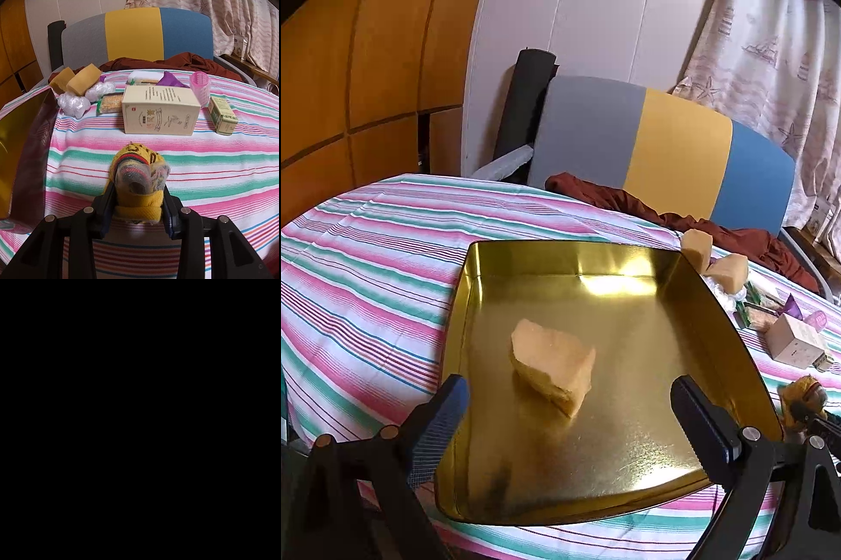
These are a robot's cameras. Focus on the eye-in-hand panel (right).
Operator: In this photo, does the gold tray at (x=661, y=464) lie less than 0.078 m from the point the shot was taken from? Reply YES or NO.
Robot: NO
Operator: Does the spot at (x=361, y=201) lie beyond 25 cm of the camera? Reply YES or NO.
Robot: YES
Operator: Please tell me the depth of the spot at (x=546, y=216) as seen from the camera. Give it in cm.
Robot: 47 cm
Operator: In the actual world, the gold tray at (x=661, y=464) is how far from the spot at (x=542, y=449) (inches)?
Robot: 4 in
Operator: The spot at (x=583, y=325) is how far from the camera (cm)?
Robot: 29 cm
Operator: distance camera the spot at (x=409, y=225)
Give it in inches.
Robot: 16 in
